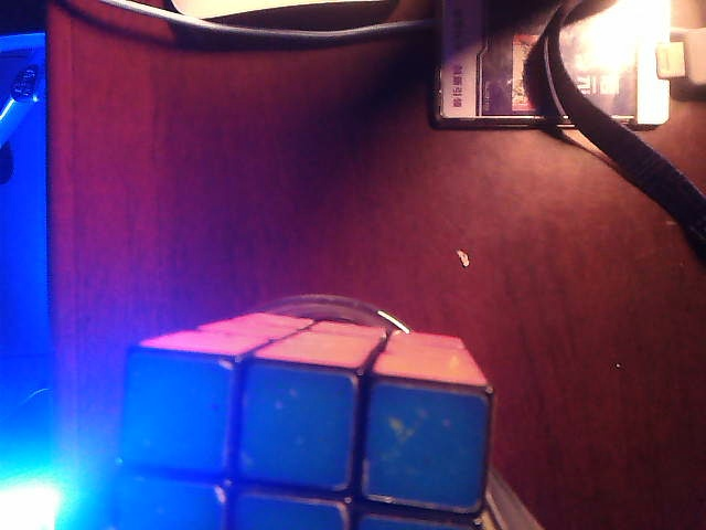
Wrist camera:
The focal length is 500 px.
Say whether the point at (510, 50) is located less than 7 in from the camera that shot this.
no
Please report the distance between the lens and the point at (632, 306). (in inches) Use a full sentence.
The point at (632, 306) sits 8.9 in from the camera.
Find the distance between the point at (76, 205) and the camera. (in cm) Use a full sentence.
The point at (76, 205) sits 23.2 cm from the camera.
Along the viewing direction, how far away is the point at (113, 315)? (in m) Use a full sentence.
The camera is separated from the point at (113, 315) by 0.228 m.
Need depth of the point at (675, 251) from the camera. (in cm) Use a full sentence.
The camera is separated from the point at (675, 251) by 22.7 cm.
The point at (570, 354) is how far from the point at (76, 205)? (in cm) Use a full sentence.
From the point at (76, 205) to the point at (570, 354) it is 23.4 cm.
